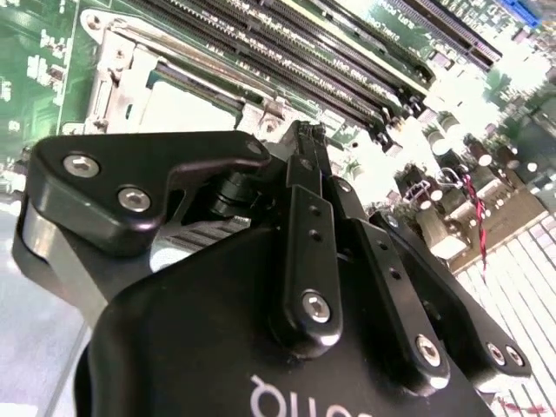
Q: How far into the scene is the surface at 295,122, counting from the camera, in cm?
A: approximately 15.4 centimetres
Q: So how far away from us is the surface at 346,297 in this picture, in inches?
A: approximately 3.4 inches
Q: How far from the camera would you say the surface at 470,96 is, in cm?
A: approximately 15.9 centimetres
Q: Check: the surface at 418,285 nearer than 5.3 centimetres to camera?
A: no
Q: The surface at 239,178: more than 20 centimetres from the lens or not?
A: no
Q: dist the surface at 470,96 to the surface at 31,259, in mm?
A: approximately 180 millimetres
